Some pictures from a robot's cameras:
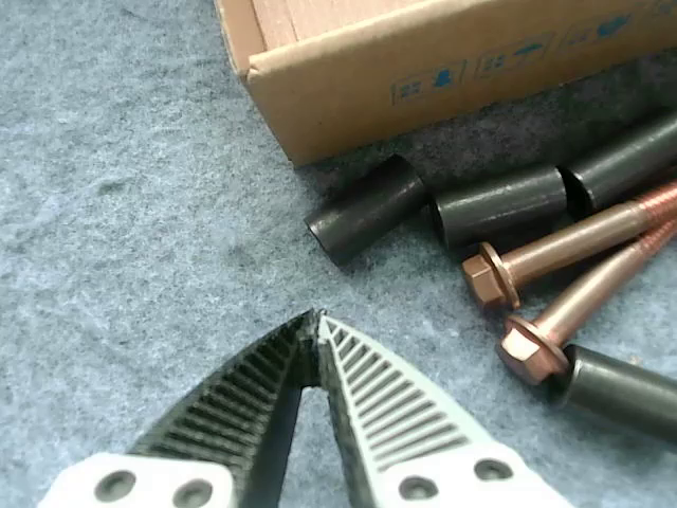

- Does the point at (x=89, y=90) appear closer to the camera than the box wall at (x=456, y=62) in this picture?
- no
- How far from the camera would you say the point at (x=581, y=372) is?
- 11.7 centimeters
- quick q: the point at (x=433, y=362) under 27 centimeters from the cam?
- yes
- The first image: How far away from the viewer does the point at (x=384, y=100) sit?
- 12.7 centimeters
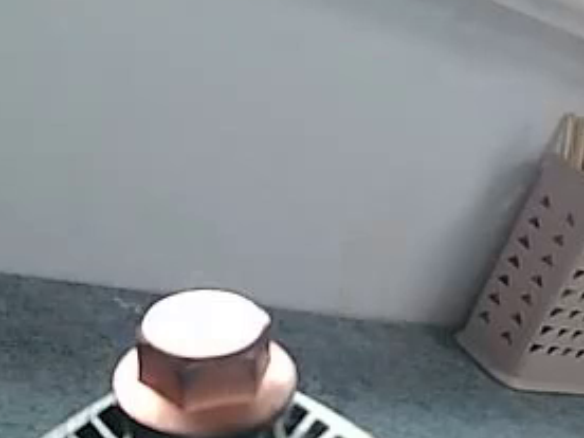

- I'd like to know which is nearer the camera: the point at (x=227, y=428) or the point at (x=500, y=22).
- the point at (x=227, y=428)
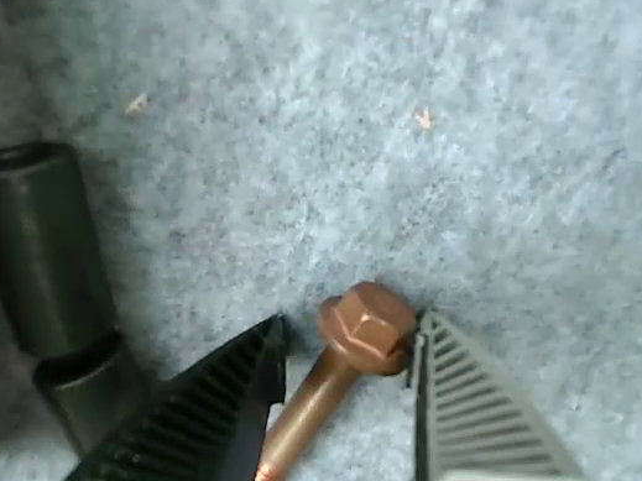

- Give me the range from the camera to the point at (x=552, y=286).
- 11.9 centimeters
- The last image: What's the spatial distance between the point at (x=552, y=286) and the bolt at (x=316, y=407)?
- 5.7 centimeters
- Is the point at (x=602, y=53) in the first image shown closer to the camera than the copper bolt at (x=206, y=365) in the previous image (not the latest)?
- no
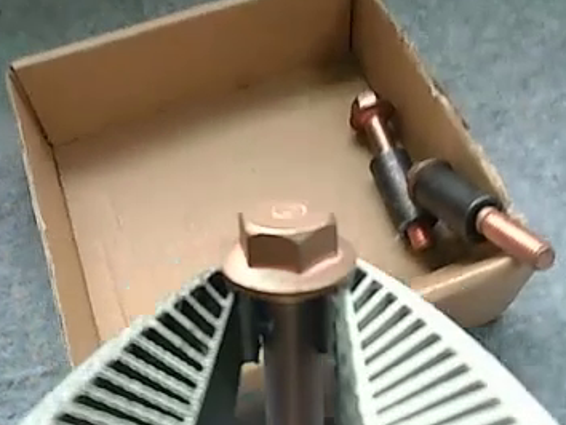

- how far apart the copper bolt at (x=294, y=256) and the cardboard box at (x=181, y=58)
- 21.2 centimeters
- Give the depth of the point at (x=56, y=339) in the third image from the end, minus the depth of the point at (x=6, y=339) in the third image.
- 37.6 centimeters
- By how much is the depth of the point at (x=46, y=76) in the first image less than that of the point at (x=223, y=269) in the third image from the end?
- 42.9 centimeters
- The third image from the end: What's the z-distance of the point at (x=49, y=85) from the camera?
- 49.1 centimeters
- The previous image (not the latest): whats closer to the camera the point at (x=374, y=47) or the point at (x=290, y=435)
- the point at (x=374, y=47)
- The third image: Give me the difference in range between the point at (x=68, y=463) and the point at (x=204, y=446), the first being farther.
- 4.1 centimeters
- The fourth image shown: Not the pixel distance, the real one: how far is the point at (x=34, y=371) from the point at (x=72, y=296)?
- 4.1 centimeters
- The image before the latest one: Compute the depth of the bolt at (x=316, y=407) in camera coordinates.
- 12.1 centimeters
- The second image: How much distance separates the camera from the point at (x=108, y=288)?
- 56.8 centimeters
